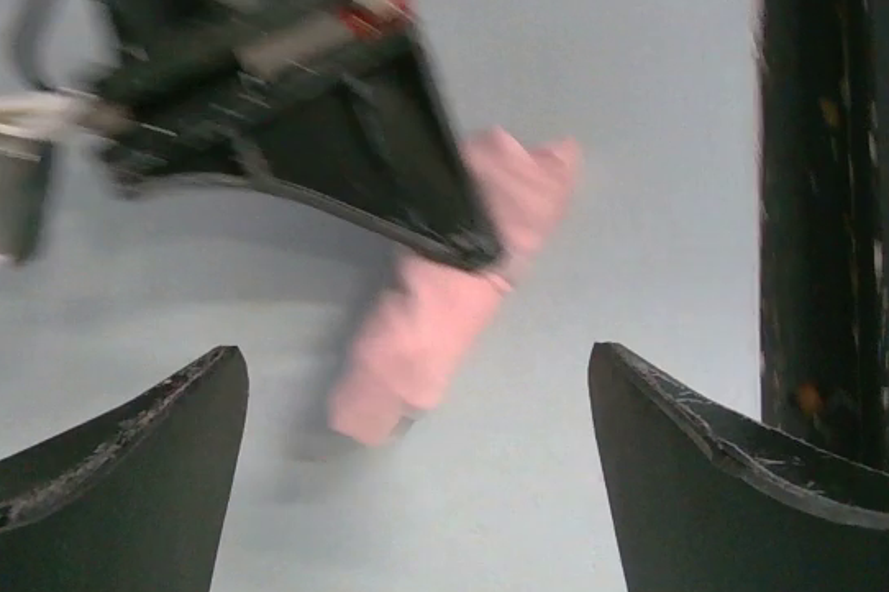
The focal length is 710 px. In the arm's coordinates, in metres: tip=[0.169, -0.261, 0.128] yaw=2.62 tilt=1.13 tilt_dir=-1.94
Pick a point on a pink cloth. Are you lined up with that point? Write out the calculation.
Pink cloth: pixel (430, 317)
Spot straight below the gripper: (521, 395)
Offset right in the picture ≈ -0.023 m
Offset up in the picture ≈ 0.024 m
Picture right, in the arm's axes = (cos(yaw), sin(yaw)) = (cos(2.62), sin(2.62)) = (-0.867, 0.498)
Picture up, in the arm's axes = (-sin(yaw), cos(yaw)) = (-0.498, -0.867)
Move = offset right × picture right + offset up × picture up = -0.023 × (-0.867, 0.498) + 0.024 × (-0.498, -0.867) = (0.008, -0.032) m
Target = tip + move = (0.169, -0.261) + (0.008, -0.032) = (0.177, -0.293) m
Length of the move = √(0.008² + (-0.032)²) = 0.033 m
Lined up (within 0.02 m)? 0.033 ≥ 0.02, so no
